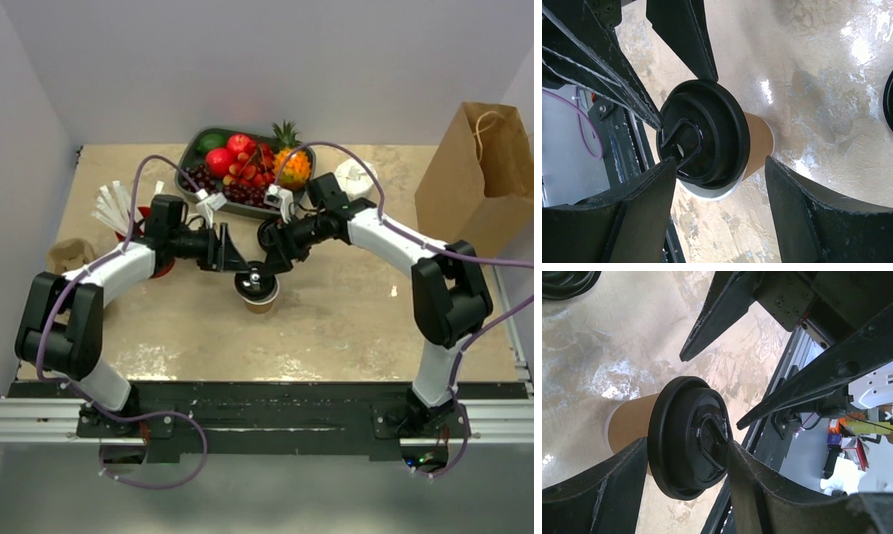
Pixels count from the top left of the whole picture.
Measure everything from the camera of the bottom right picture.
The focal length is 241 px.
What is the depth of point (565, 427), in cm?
20.5
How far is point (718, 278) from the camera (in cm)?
14.7
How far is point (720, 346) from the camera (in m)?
0.383
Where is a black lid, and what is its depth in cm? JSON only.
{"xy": [690, 436], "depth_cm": 14.8}
